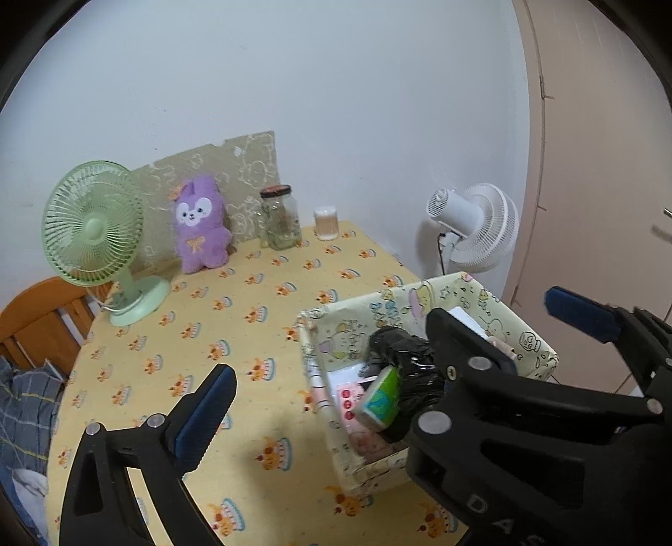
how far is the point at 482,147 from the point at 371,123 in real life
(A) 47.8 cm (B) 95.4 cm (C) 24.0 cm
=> A
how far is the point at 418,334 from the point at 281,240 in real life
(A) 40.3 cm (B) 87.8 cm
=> A
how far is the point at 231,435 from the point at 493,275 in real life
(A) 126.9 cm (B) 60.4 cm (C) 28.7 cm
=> A
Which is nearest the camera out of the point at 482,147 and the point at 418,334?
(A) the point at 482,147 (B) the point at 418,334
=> B
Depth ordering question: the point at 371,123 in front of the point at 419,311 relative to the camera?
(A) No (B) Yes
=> A
